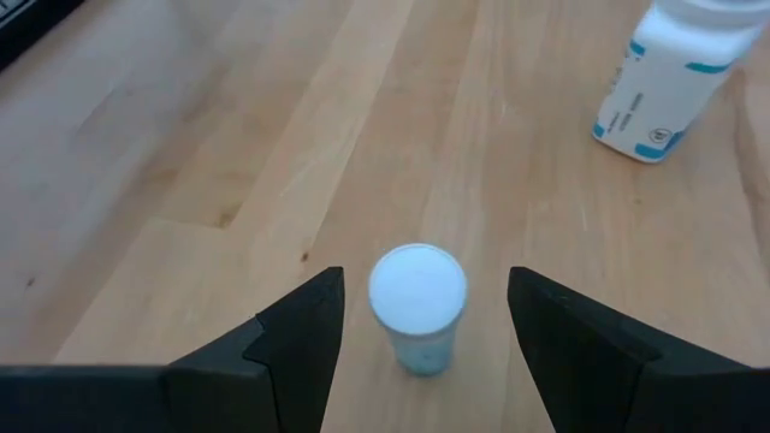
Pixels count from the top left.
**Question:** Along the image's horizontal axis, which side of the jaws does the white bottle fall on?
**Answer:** right

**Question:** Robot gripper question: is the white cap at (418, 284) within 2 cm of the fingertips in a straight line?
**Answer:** yes

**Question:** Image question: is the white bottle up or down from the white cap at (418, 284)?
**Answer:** up

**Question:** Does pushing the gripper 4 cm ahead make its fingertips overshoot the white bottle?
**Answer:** no

